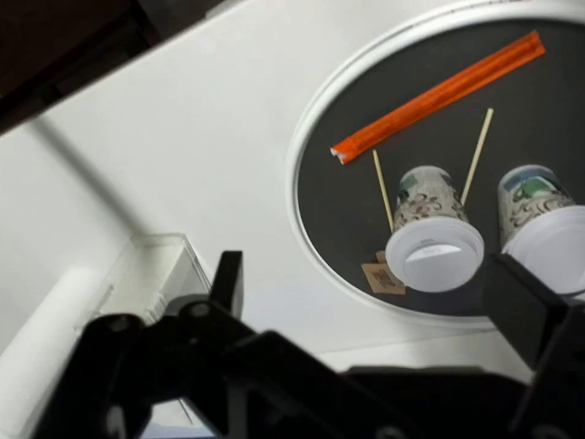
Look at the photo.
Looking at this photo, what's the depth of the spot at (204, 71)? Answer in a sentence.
The spot at (204, 71) lies at roughly 49.0 cm from the camera.
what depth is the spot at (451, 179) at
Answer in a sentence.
Along the camera's viewing axis, the spot at (451, 179) is 51.3 cm out.
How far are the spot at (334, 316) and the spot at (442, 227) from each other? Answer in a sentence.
The direct distance between the spot at (334, 316) and the spot at (442, 227) works out to 37.1 cm.
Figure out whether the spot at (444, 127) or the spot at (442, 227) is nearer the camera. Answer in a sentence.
Of the spot at (442, 227) and the spot at (444, 127), the shallower in depth is the spot at (442, 227).
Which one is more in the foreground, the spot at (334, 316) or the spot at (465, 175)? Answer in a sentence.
Depth-wise, of the spot at (334, 316) and the spot at (465, 175), the nearer is the spot at (465, 175).
